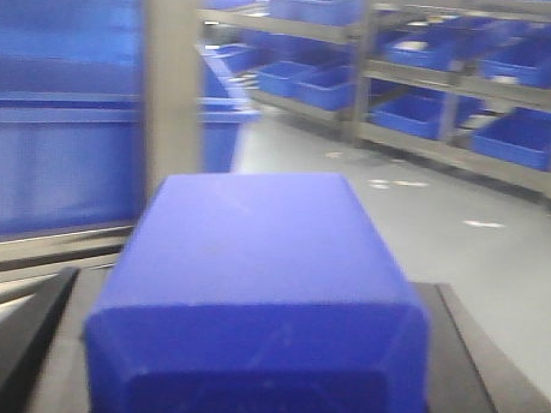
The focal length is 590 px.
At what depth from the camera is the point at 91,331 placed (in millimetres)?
73

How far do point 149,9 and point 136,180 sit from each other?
0.225 metres

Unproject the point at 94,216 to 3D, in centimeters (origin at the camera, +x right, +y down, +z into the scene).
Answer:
(-22.8, 1.3, 73.6)

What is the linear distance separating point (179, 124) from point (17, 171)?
192 millimetres

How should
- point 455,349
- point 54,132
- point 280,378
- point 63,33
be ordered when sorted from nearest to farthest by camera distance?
point 280,378
point 455,349
point 54,132
point 63,33

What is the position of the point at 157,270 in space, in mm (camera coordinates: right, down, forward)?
(-17, 9, 83)

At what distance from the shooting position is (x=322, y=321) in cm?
7.3

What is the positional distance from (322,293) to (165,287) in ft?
0.068

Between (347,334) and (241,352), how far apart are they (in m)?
0.013

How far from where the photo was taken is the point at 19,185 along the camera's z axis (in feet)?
2.203

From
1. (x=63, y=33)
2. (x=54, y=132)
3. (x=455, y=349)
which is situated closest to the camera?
(x=455, y=349)

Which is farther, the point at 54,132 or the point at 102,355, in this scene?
the point at 54,132

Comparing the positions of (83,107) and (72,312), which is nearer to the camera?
(72,312)

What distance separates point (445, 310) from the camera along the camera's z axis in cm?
10.2

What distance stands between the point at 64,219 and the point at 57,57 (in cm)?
38.8

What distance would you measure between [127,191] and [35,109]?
0.513ft

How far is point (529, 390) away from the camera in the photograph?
0.277 ft

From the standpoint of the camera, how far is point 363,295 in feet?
0.247

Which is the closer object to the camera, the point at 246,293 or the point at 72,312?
the point at 246,293

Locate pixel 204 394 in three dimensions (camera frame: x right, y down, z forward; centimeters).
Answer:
(-0.8, 2.2, 7.1)

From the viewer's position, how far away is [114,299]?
2.99 inches

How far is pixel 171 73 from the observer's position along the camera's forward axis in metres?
0.659

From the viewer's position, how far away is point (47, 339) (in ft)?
0.298
